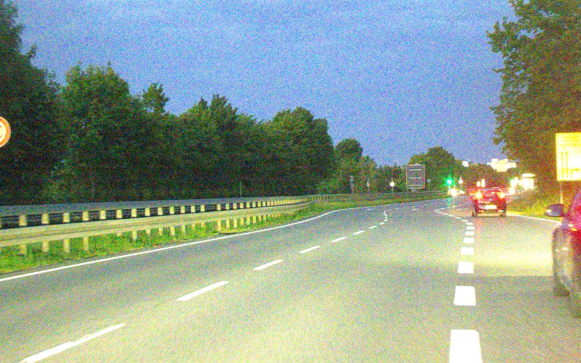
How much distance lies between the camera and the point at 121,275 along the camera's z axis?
20.8 m

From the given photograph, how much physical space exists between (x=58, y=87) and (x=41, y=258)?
158 feet

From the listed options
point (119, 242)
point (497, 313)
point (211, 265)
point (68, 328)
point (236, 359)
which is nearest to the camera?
point (236, 359)

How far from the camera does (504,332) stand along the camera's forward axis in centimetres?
1291

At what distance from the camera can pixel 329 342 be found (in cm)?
1201

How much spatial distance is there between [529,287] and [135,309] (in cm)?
635

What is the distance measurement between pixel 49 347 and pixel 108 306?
3.88 meters

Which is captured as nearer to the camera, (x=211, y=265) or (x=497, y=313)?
(x=497, y=313)

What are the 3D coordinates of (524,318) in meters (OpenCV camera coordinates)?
(2.66, 1.55, 14.19)

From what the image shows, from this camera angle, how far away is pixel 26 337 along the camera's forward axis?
1248 cm

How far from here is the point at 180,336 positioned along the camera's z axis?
12435 mm

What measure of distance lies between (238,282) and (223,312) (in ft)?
14.7

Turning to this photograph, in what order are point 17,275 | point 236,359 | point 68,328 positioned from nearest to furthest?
1. point 236,359
2. point 68,328
3. point 17,275

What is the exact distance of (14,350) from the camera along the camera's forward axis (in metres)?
11.5

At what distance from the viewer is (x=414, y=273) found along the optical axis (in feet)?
69.6

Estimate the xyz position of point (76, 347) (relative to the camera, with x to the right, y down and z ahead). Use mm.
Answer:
(-1998, 1539, 11707)

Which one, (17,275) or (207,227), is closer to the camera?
(17,275)

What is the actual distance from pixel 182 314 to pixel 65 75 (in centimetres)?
5836

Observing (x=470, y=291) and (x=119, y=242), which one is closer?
(x=470, y=291)

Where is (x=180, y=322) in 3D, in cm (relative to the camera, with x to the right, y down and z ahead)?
(-121, 155, 1377)

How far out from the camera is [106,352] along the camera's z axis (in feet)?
37.3

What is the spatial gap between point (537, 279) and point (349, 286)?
3410 mm

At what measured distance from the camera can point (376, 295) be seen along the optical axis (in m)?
17.2
